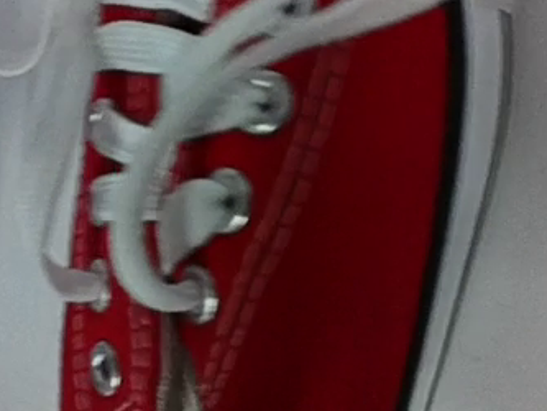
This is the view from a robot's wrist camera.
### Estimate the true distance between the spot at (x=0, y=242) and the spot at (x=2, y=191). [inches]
Roughly 0.9 in.

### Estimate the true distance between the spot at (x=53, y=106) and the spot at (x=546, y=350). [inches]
Roughly 6.9 in.

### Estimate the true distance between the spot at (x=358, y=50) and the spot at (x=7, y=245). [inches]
Roughly 6.8 in.

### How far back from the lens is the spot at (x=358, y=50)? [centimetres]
Roughly 10.7 cm.

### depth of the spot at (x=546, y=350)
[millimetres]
Roughly 108 mm.

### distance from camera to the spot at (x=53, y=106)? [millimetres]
Roughly 194 mm.

